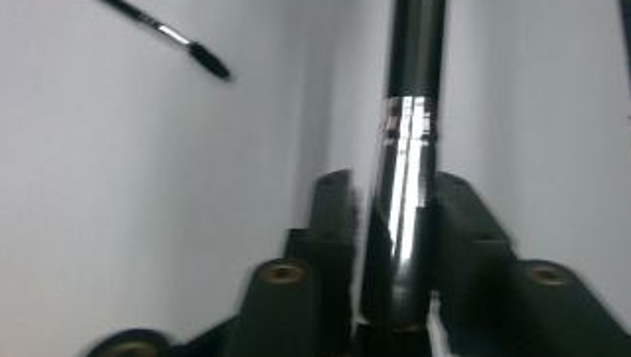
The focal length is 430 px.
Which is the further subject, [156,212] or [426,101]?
[156,212]

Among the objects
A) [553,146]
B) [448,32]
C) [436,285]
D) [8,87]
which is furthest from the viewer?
[8,87]

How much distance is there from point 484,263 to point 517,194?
11.1 cm

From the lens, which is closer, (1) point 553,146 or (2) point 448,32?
(1) point 553,146

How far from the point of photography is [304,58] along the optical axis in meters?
0.20

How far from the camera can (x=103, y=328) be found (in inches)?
7.13

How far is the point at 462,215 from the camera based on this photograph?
82 millimetres

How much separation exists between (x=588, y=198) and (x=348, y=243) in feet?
0.45

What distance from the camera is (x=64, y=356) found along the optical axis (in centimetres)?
18.1

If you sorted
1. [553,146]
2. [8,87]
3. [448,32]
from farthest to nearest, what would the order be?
[8,87], [448,32], [553,146]

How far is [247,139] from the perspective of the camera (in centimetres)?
19.4

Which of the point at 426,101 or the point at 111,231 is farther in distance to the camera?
the point at 111,231

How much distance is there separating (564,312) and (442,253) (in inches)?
1.11

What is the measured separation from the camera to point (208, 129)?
0.650ft

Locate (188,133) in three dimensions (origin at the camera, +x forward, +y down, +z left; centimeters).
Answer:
(19.9, -2.1, 5.7)

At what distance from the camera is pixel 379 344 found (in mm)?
85

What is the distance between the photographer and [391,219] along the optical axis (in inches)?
3.56

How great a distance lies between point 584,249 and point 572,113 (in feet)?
0.19

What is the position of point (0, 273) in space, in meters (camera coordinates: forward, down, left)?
(0.195, 0.041, 0.135)

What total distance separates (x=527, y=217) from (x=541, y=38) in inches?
3.30

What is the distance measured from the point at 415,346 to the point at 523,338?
0.03 metres

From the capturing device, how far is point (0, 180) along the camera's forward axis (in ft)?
0.68

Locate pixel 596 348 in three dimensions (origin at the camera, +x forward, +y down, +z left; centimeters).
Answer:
(5.2, 2.2, -3.6)
